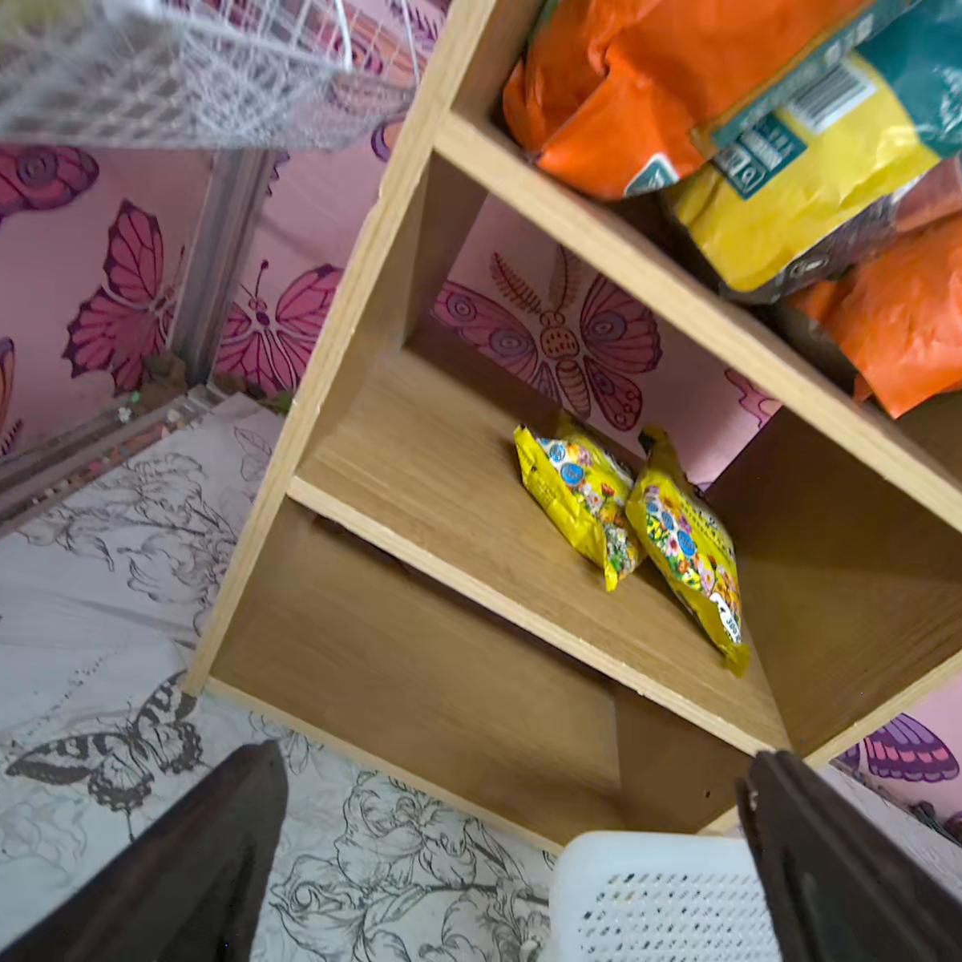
Input: Compute the lateral displacement of the white plastic basket near <289, 74> from the center of the fingertips. Answer in centimetres. A rough figure will do. Digits only. Positive means right.
Output: -9
Input: Looking down the gripper's axis, how far ahead of the tips is the white plastic basket near <289, 74> (centimetres)? A rough figure will do. Digits only.
Output: 18
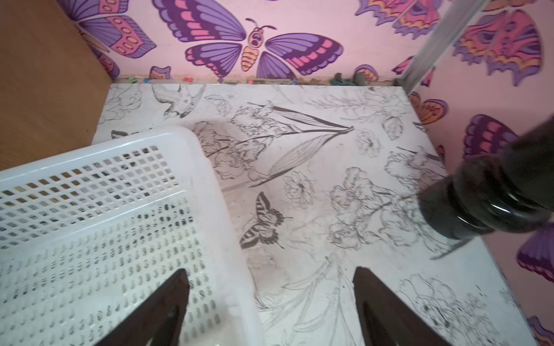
Input: Compute the lateral displacement of the white perforated basket near <114, 212> from the center of the fingertips. Answer in centimetres. A rough figure will do. Digits only. Count right as positive.
Output: -23
Input: Looking down the gripper's axis, how far ahead of the tips is the white perforated basket near <114, 212> (centimetres)? A rough figure will do. Digits only.
Output: 16
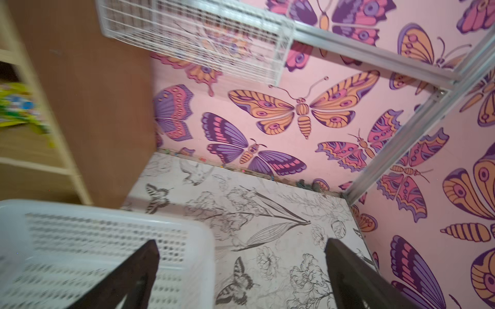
Input: Compute the lateral displacement of the white perforated basket near <64, 243> from the center of the fingertips. Answer in centimetres. A rough figure will do. Digits only. Positive means right.
Output: -31
Input: Looking down the gripper's axis, how far ahead of the tips is the white perforated basket near <64, 243> (centimetres)? A rough figure will do. Digits only.
Output: 14
